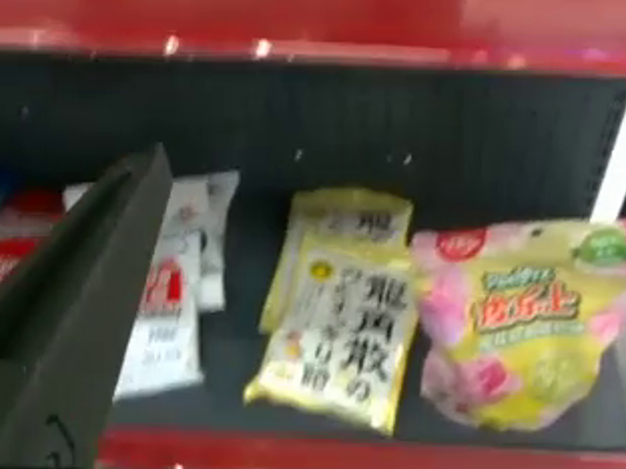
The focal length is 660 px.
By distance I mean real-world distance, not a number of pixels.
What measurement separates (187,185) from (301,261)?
5.68 inches

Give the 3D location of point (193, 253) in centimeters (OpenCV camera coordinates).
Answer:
(-11.3, 1.9, 65.4)

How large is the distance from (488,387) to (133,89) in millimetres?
454

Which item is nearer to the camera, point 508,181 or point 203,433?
point 203,433

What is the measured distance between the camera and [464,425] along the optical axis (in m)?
0.57

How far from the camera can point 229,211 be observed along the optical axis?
2.483 ft

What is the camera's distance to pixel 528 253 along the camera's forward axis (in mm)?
461

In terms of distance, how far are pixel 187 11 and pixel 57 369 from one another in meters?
0.21

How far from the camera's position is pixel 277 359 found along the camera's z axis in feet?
1.96

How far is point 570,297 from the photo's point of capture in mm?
482

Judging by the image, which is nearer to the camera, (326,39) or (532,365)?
(326,39)

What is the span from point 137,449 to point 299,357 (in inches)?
6.28

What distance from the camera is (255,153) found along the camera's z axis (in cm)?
72.9

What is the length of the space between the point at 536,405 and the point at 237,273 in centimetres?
32.0

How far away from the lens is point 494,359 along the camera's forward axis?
0.51 meters

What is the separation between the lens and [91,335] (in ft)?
0.31

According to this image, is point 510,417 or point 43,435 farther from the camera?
point 510,417

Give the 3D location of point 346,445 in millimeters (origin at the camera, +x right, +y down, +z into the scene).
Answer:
(31, 179, 568)

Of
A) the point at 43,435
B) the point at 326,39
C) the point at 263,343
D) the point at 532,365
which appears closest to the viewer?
the point at 43,435

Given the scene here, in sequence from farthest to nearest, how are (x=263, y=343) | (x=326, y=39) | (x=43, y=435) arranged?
(x=263, y=343), (x=326, y=39), (x=43, y=435)

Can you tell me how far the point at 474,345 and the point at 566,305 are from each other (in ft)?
0.25

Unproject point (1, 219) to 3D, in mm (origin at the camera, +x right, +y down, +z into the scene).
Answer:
(-336, -17, 749)

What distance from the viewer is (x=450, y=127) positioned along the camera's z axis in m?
0.68
